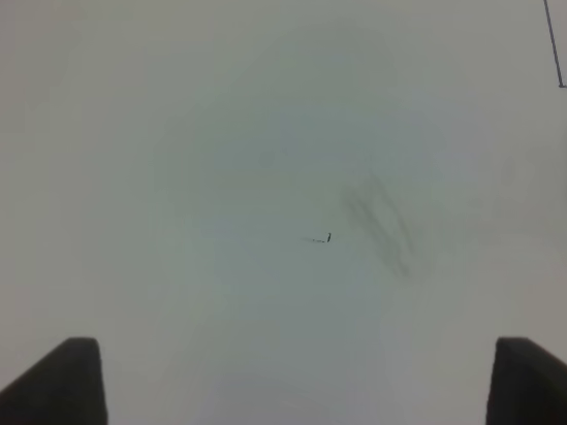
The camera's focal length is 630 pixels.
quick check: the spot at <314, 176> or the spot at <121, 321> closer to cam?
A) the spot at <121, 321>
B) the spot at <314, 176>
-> A)
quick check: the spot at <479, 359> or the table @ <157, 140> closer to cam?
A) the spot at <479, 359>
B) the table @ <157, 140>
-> A)
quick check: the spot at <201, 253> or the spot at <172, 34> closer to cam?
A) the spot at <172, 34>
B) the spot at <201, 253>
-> B)
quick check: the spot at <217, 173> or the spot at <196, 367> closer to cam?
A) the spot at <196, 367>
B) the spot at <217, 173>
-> A)
